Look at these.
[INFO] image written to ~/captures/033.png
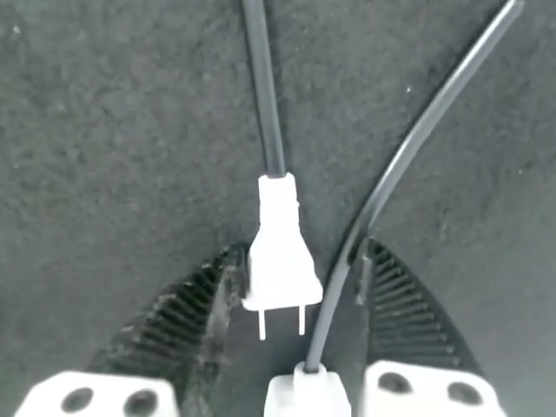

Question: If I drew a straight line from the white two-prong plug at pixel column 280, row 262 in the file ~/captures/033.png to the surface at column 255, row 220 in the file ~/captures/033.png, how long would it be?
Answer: Estimated: 1.5 cm.

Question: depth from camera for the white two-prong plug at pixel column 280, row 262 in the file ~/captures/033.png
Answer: Depth: 12.0 cm.

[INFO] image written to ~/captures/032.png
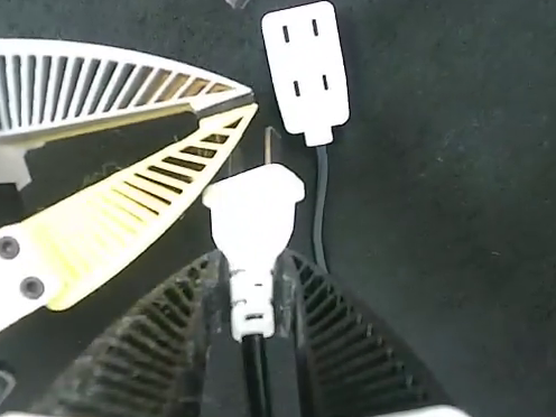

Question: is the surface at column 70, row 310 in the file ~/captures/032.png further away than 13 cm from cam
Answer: yep

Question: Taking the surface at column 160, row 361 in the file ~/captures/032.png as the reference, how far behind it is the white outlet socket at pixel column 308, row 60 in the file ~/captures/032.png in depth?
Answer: Estimated 10.6 cm.

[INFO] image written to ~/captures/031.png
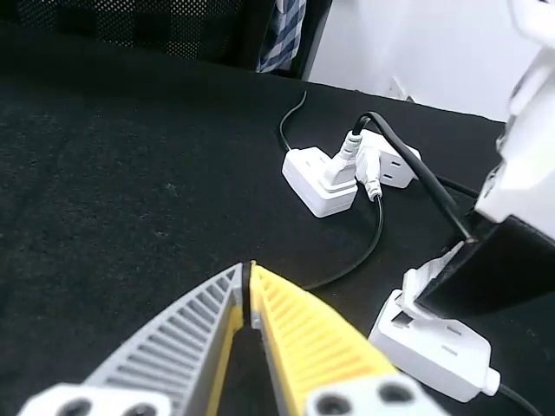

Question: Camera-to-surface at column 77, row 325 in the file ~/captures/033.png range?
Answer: Around 12.0 cm.

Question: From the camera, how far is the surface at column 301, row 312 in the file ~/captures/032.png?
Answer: I'd estimate 11.2 cm.

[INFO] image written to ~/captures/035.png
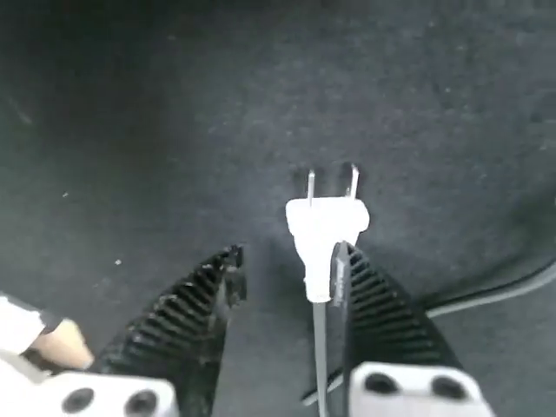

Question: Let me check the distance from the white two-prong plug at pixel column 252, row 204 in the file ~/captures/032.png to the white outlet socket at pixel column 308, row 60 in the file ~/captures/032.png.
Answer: It's about 9.7 cm.

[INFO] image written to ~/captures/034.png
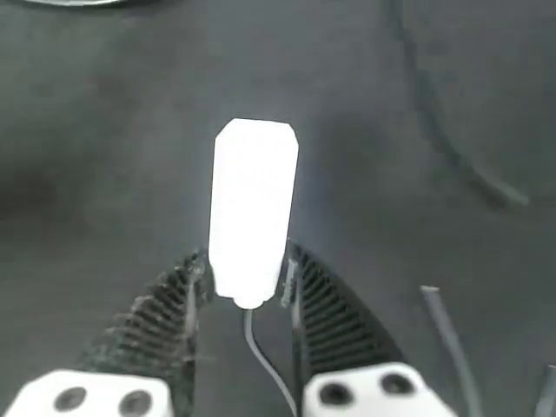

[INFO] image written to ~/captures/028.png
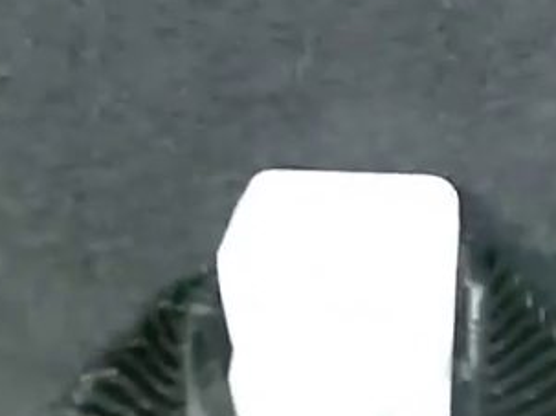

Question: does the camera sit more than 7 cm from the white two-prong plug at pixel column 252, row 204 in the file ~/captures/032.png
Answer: yep

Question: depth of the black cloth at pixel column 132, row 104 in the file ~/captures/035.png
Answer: The black cloth at pixel column 132, row 104 in the file ~/captures/035.png sits about 11.8 cm away.

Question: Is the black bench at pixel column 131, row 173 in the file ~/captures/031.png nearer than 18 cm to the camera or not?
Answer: nope

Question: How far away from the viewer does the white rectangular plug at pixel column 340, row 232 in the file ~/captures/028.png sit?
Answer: I'd estimate 11.3 cm.

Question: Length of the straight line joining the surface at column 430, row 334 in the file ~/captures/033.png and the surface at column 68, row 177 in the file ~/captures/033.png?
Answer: Around 9.4 cm, point to point.

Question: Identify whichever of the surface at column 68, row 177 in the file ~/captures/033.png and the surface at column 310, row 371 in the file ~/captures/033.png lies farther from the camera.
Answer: The more distant is the surface at column 310, row 371 in the file ~/captures/033.png.

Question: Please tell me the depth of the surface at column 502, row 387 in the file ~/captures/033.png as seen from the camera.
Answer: About 17.9 cm from the camera.

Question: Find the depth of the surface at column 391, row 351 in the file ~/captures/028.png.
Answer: The surface at column 391, row 351 in the file ~/captures/028.png sits about 11.6 cm away.

